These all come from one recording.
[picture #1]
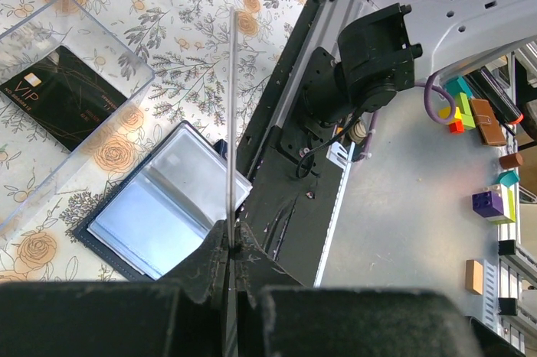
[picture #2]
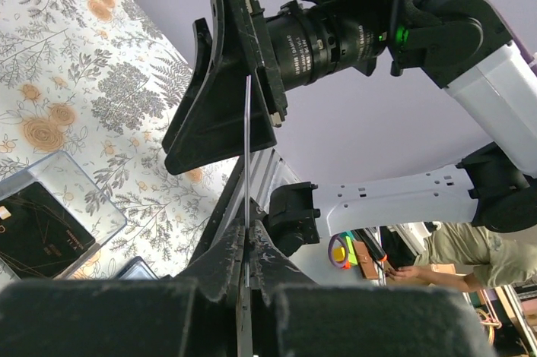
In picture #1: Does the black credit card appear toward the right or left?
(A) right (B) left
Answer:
B
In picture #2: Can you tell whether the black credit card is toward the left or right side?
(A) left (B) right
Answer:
A
